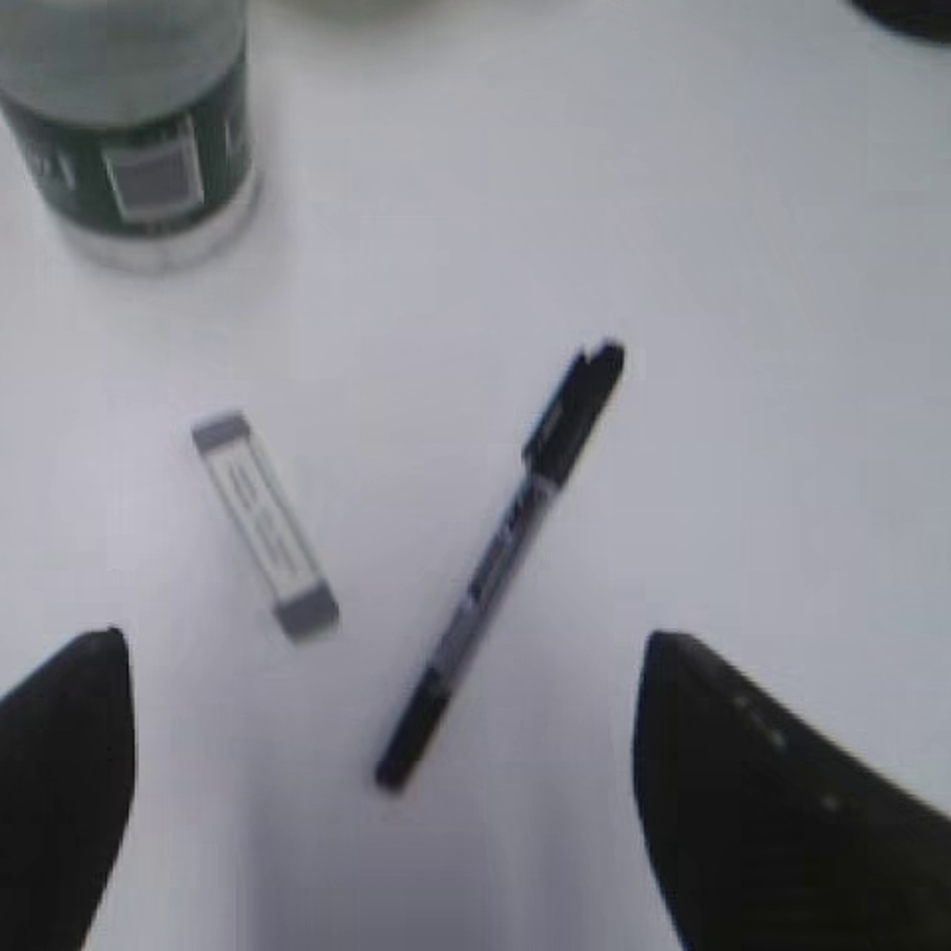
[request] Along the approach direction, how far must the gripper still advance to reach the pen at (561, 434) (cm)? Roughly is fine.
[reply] 15 cm
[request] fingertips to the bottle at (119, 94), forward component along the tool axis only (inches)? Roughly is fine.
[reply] 4 in
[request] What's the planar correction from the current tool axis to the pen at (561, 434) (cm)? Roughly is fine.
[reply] 5 cm right, 2 cm down
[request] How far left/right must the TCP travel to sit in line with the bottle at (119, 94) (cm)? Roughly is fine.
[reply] 5 cm left
